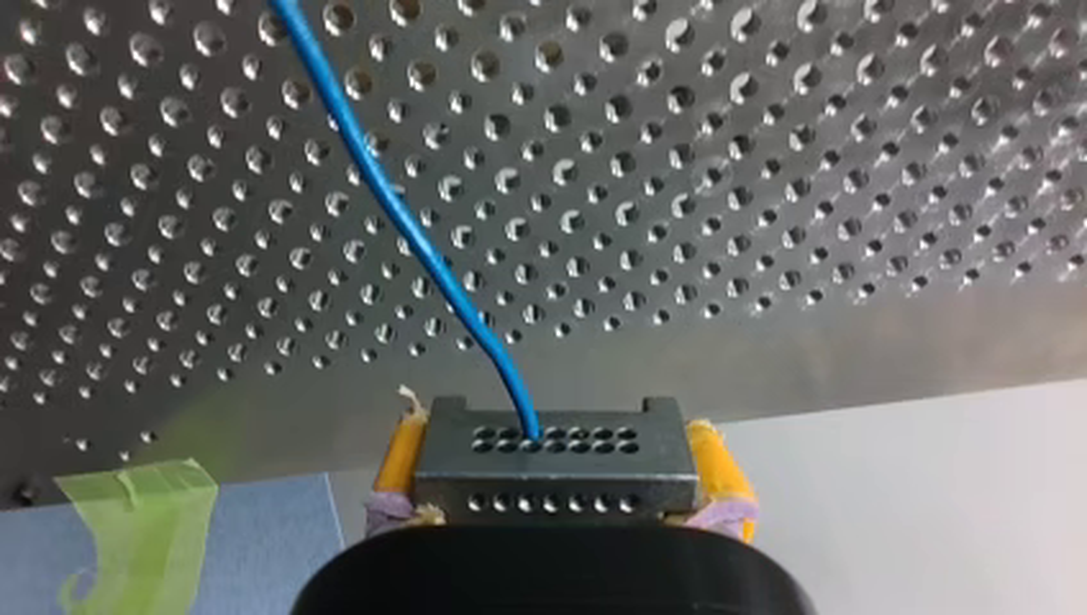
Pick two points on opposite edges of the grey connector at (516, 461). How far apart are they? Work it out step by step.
Real span ≈ 4.0 cm
Edge pixels: (416, 461), (693, 461)
Apparent span = 693 - 416 = 277 px
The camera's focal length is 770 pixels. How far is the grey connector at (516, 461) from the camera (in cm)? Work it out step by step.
Depth = focal length * real span / apparent span = 770 * 4.0 / 277 = 11.1 cm
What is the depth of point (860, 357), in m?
0.327
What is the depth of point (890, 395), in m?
0.343
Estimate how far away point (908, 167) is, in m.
0.271
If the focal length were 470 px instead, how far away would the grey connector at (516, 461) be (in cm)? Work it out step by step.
Depth = focal length * real span / apparent span = 470 * 4.0 / 277 = 6.8 cm
